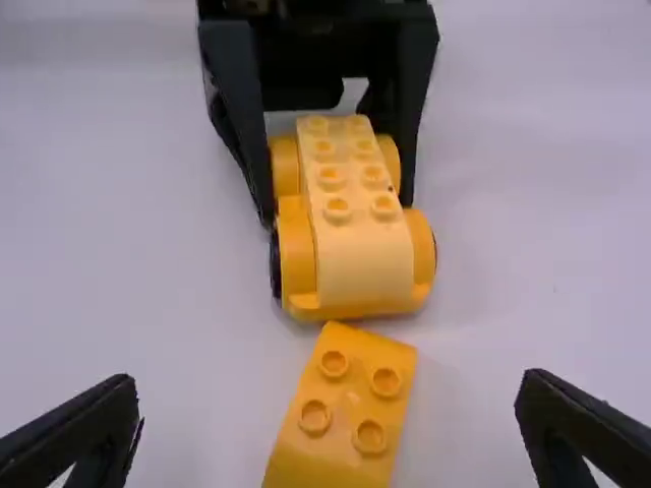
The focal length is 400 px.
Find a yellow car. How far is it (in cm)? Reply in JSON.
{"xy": [362, 284], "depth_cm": 13.7}
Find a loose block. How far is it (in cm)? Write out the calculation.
Location: (342, 408)
Endpoints: (291, 403), (401, 427)
Apparent size = sqrt((401 - 291)^2 + (427 - 403)^2) = 113 px
Physical size: about 3.3 cm
Depth = focal length * physical size / apparent size = 400 * 3.3 / 113 = 11.7 cm
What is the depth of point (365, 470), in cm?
10.7
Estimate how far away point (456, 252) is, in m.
0.182
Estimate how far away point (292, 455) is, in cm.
11.0
